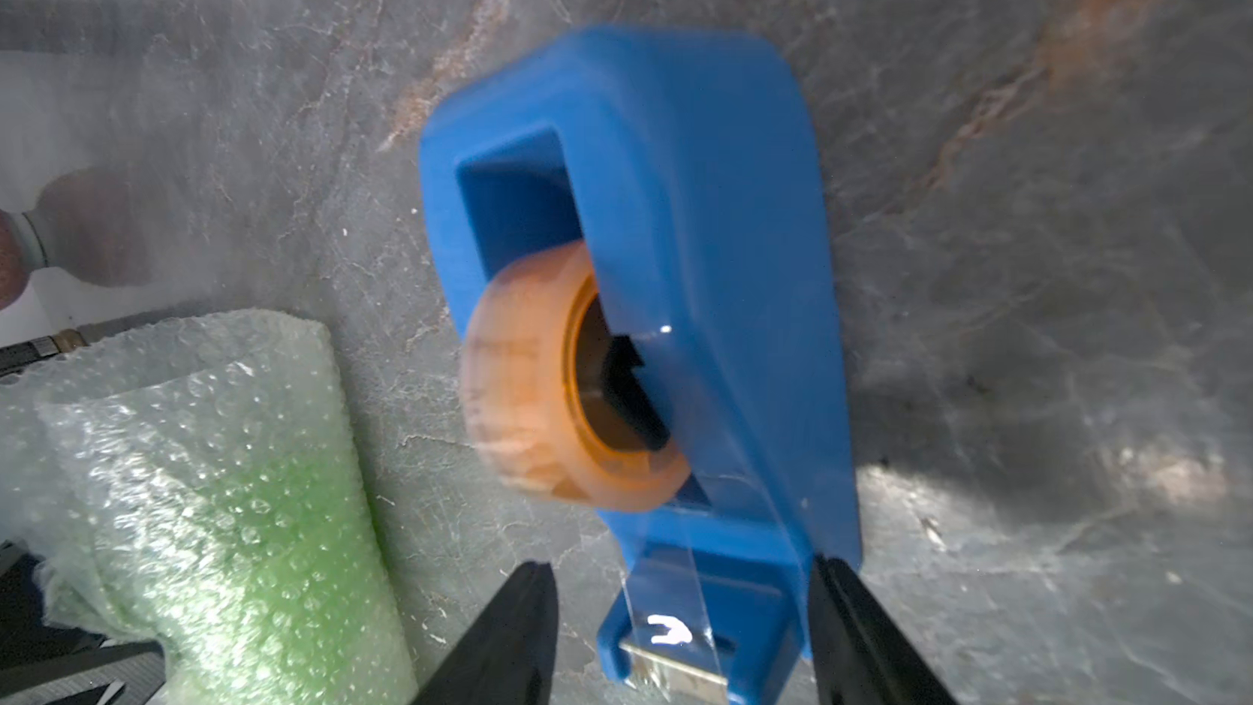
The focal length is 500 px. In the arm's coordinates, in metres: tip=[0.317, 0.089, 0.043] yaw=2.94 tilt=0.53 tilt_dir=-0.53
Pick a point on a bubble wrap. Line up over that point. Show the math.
Bubble wrap: pixel (166, 465)
Going straight down, the gripper lands at: (757, 470)
Gap right in the picture ≈ -0.200 m
Gap up in the picture ≈ -0.033 m
Picture right, in the arm's axes = (cos(yaw), sin(yaw)) = (cos(2.94), sin(2.94)) = (-0.980, 0.200)
Picture up, in the arm's axes = (-sin(yaw), cos(yaw)) = (-0.200, -0.980)
Move = gap right × picture right + gap up × picture up = -0.200 × (-0.980, 0.200) + (-0.033) × (-0.200, -0.980) = (0.203, -0.008) m
New position = tip + move = (0.317, 0.089) + (0.203, -0.008) = (0.520, 0.081) m
Distance to move = √(0.203² + (-0.008)²) = 0.203 m
Lined up to begin with (within 0.02 m)? 0.203 ≥ 0.02, so no
